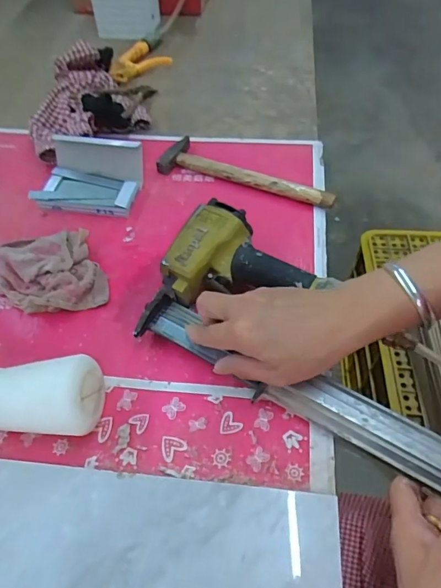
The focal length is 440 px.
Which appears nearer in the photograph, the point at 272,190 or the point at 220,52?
the point at 272,190

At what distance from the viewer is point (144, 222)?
1.826ft

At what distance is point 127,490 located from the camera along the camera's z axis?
338 millimetres

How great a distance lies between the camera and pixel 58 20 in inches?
40.15

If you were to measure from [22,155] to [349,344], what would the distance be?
1.893 ft

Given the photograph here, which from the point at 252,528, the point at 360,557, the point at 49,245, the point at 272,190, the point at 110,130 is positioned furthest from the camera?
the point at 110,130

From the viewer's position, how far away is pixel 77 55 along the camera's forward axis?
71.6 cm

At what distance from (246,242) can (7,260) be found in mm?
268

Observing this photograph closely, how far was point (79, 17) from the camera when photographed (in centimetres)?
101.9

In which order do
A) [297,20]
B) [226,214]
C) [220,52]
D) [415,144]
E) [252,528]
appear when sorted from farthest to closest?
[415,144] → [297,20] → [220,52] → [226,214] → [252,528]

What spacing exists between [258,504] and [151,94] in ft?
2.231

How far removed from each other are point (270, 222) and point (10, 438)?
36.6 centimetres

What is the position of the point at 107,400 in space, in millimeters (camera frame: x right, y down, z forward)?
(-103, 98, 401)

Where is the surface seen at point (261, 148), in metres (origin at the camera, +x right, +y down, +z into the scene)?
(0.061, -0.220, 0.662)

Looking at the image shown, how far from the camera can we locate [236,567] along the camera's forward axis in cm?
30.6

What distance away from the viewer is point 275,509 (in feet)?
1.082

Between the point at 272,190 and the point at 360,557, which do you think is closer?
the point at 360,557

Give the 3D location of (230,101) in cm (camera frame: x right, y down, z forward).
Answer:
(1.6, -32.9, 74.7)

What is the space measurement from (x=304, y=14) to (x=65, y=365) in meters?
0.962

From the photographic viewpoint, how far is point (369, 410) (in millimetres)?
362

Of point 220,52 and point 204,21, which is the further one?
point 204,21

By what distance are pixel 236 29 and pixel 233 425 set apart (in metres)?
0.872

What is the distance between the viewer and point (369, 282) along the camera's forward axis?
342 mm
